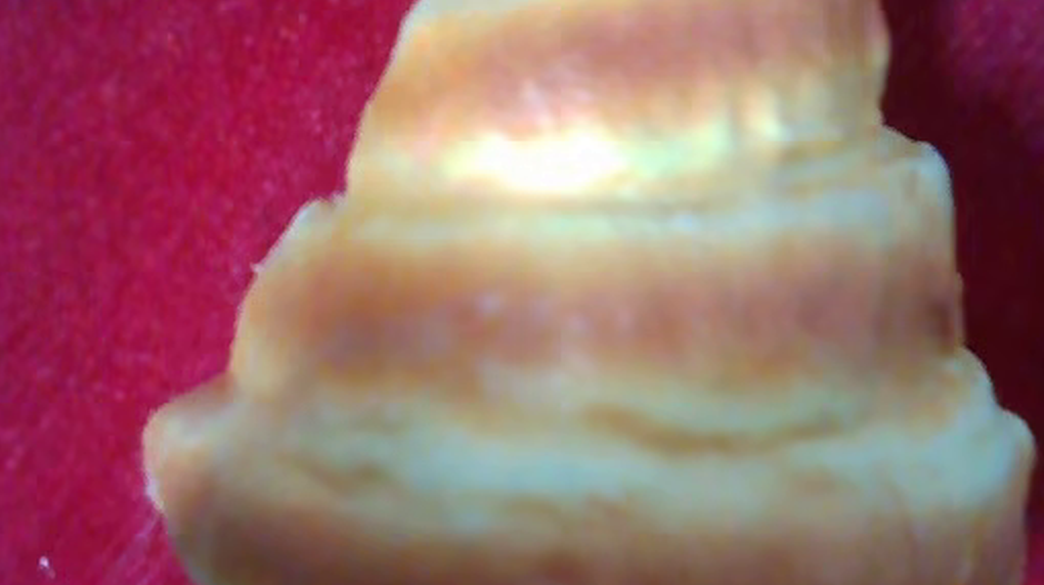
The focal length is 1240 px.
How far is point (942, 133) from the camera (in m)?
0.133
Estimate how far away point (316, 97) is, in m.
0.134
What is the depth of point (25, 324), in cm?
14.6
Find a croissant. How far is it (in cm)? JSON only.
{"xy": [602, 412], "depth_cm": 9.7}
